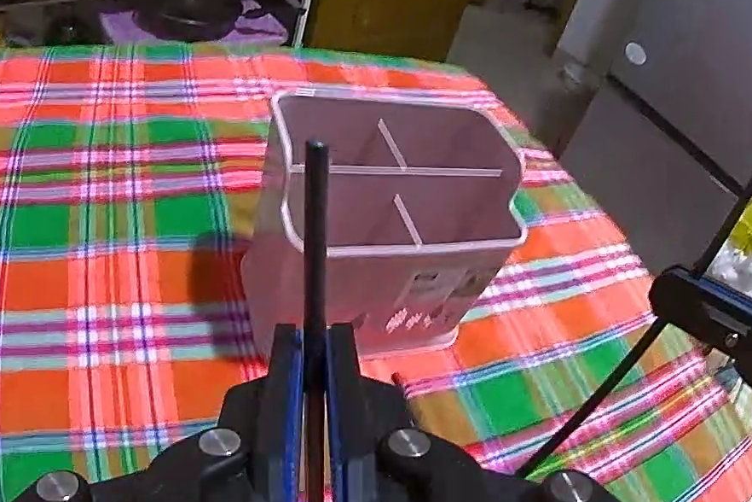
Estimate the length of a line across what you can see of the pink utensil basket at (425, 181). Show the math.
Physical span: about 16.7 cm
Opposite edges: (372, 356), (400, 101)
Span in pixels = sqrt((400 - 372)^2 + (356 - 101)^2) = 257 px
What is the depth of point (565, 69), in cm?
270.8
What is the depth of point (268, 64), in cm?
60.5
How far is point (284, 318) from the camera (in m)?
0.296
